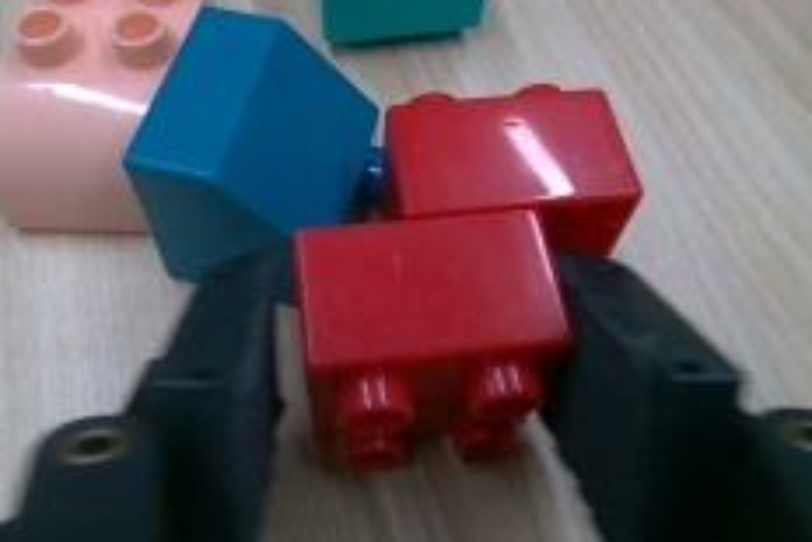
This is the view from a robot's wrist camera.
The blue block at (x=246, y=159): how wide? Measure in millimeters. About 33 mm
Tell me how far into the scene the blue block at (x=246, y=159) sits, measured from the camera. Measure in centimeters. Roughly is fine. About 10 cm
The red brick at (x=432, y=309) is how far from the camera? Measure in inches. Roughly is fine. About 4 in
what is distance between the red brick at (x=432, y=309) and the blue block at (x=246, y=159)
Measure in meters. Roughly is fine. About 0.03 m
